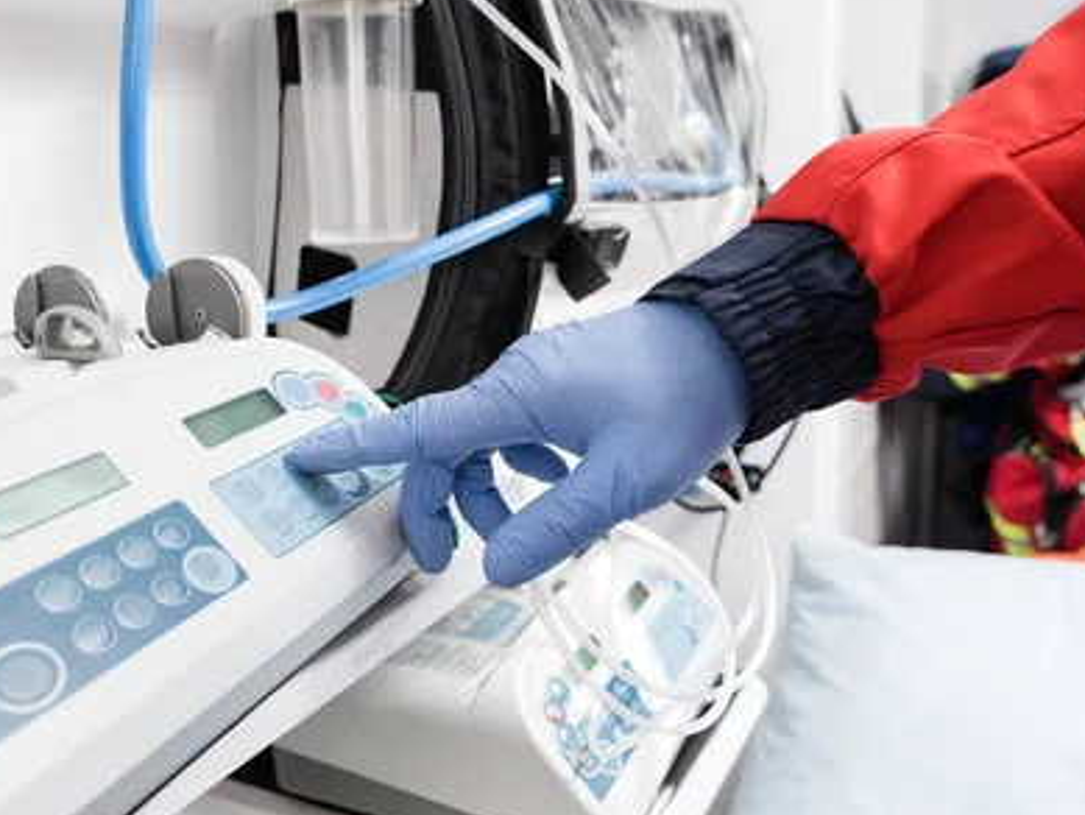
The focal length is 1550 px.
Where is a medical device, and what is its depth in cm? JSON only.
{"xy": [520, 718], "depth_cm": 65.8}
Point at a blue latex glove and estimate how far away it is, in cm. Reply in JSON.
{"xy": [575, 408], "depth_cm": 61.1}
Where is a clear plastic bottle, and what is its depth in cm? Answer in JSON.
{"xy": [358, 85], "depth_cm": 82.3}
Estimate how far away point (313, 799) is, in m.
0.724
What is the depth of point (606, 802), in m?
0.660
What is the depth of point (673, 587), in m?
0.801
